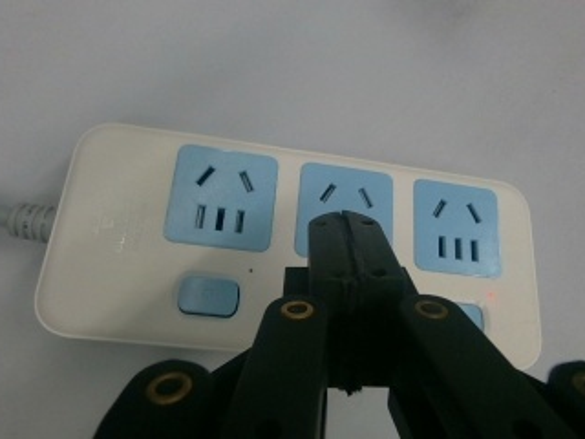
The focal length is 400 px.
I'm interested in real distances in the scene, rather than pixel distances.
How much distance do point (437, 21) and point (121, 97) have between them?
0.535 feet

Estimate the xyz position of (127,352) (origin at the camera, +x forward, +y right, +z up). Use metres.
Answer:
(0.145, -0.060, -0.048)

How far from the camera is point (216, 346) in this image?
12.1 cm

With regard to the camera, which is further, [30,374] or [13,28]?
[13,28]

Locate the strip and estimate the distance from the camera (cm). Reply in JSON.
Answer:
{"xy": [116, 227], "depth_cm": 12.5}

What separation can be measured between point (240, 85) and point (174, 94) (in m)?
0.03

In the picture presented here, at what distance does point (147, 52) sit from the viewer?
0.18 metres

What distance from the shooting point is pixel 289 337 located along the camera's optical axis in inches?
2.50

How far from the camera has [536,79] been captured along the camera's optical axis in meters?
0.21

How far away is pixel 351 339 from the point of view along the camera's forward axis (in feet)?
0.24

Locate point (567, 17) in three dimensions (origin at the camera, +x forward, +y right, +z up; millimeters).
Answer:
(222, 158, 116)

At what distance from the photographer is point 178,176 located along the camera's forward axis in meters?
0.13

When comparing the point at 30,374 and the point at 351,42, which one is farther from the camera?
the point at 351,42

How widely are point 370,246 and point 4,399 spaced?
0.14 m

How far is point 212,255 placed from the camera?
0.417 feet

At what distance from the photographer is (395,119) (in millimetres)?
187

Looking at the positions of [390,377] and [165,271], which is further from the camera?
[165,271]

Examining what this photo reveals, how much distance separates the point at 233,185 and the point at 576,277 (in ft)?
0.54
